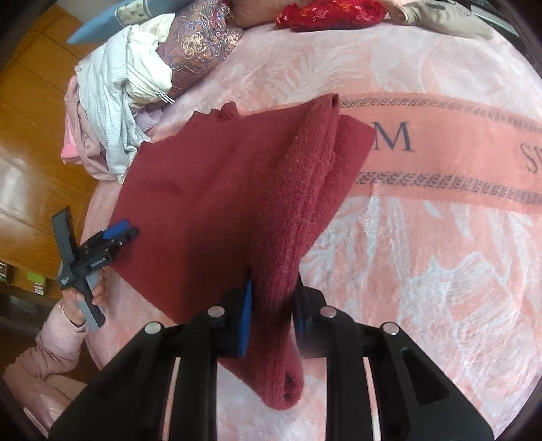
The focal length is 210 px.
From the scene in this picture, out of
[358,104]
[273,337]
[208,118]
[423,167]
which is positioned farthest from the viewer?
[208,118]

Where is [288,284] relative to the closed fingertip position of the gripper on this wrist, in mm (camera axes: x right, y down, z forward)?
(8, -5, -25)

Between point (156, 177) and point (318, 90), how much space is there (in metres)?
0.29

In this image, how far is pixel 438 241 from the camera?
0.438 feet

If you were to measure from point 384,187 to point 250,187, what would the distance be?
0.421 feet

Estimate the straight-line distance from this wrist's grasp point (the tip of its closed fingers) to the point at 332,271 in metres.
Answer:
0.07

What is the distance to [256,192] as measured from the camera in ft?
0.64

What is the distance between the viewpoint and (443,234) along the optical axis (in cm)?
13.3

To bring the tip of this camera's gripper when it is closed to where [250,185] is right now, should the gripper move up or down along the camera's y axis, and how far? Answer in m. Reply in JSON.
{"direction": "up", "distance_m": 0.074}

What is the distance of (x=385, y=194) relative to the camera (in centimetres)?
16.5

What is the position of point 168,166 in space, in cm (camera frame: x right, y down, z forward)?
(-16.9, -9.3, 30.0)

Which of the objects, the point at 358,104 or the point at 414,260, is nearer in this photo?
the point at 414,260

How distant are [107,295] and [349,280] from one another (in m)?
0.52

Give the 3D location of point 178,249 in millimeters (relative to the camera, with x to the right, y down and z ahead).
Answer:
(-113, 32, 231)

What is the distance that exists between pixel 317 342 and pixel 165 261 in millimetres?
228

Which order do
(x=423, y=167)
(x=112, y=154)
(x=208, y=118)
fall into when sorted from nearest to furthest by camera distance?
1. (x=423, y=167)
2. (x=208, y=118)
3. (x=112, y=154)

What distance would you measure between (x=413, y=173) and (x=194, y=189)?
0.807ft

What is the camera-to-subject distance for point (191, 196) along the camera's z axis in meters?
0.25

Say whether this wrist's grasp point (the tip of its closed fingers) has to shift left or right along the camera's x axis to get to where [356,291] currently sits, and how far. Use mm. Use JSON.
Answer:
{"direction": "right", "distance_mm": 68}

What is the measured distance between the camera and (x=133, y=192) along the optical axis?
33.7cm

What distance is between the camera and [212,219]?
0.708 ft

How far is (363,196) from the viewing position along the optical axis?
0.574 ft

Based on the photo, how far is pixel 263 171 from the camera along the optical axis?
0.647 ft

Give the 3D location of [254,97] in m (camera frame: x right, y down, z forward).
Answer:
(-0.031, -0.220, 0.315)

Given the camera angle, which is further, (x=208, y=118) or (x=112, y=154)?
(x=112, y=154)

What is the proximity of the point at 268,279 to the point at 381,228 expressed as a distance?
111mm

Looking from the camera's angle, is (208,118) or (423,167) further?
(208,118)
